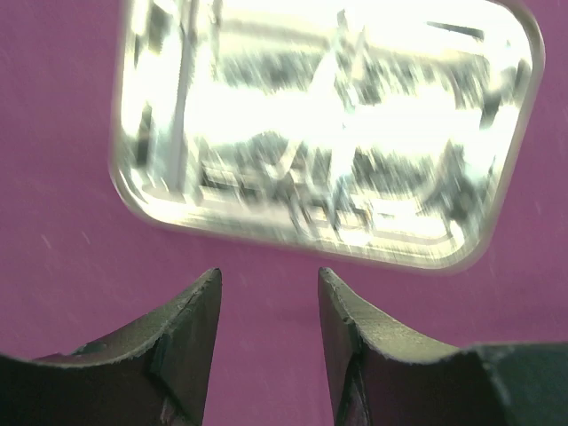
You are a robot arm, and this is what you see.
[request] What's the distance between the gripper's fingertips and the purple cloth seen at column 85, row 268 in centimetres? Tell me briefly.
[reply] 16.6 centimetres in a straight line.
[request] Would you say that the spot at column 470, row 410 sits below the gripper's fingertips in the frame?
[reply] Yes.
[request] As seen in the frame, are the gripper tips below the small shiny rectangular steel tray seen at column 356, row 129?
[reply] Yes.
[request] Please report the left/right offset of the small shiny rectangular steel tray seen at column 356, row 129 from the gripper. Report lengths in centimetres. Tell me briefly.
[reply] Around 5.1 centimetres right.
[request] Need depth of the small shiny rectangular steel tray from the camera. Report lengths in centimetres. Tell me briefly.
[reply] Depth: 21.9 centimetres.
